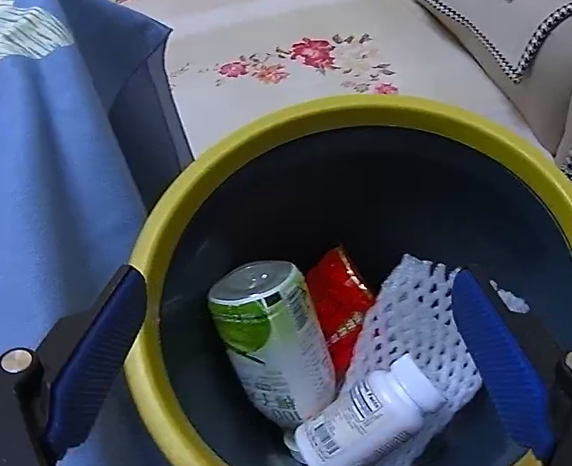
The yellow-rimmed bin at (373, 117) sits 24.3 cm from the camera.
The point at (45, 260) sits 16.5 cm from the camera.
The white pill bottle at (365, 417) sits 22.2 cm from the camera.
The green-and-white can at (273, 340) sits 23.6 cm from the camera.
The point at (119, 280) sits 10.5 cm from the camera.
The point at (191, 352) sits 22.7 cm from the camera.
